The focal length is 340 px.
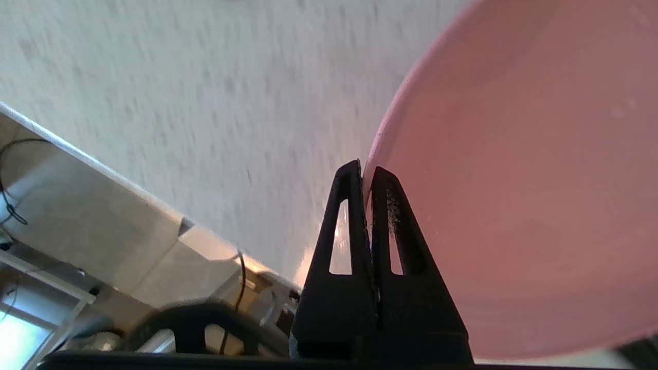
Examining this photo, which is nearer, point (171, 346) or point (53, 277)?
point (171, 346)

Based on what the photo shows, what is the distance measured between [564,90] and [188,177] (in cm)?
17.3

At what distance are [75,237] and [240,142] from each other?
1615 mm

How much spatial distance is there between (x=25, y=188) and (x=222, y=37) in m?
1.586

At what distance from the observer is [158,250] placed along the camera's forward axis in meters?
1.406

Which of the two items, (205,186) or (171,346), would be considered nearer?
(205,186)

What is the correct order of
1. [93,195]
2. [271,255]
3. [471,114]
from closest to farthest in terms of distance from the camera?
[471,114] < [271,255] < [93,195]

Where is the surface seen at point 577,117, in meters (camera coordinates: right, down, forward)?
(0.108, -0.031, 0.143)

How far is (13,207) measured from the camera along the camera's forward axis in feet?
4.199

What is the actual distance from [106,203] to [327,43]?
1.473 metres

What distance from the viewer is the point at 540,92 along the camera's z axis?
0.139 m

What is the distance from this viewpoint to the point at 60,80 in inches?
5.41

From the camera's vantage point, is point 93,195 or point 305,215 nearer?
point 305,215

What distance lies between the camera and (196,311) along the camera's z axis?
24.4 cm

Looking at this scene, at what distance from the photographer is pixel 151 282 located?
58.48 inches

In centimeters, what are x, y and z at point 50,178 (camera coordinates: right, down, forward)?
(-104.1, -4.2, 122.9)

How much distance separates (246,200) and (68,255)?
167.5 centimetres

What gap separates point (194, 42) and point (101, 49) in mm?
38

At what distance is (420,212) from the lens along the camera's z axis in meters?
0.155

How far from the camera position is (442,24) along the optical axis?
130 mm

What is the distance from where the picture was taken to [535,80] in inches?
5.35

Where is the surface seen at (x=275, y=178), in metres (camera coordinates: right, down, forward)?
(-0.027, -0.006, 0.166)

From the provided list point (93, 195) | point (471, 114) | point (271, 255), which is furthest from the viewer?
point (93, 195)
